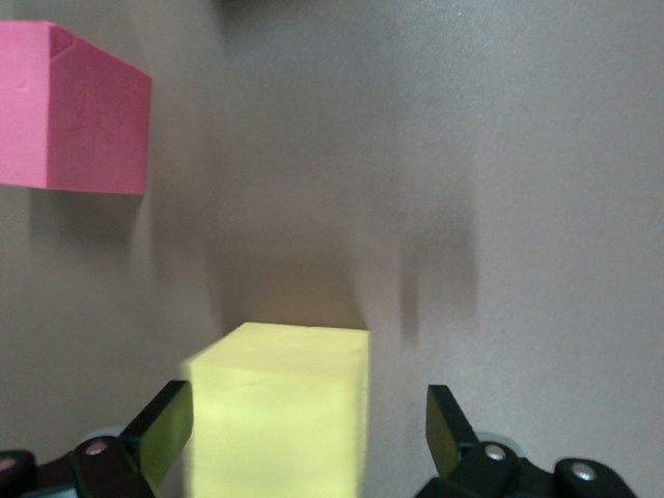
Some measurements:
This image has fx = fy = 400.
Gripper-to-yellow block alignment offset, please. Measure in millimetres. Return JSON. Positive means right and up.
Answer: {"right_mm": -8, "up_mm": 19}
